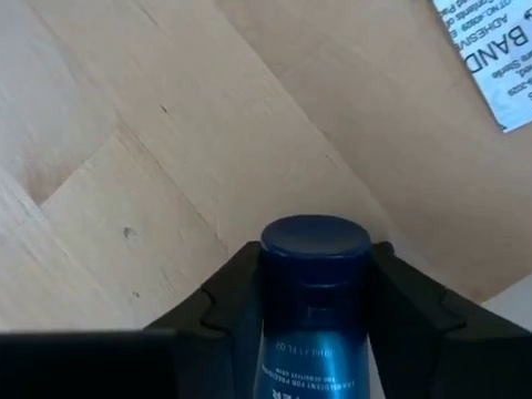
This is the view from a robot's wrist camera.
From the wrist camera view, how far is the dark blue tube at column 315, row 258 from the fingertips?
2.3 cm.

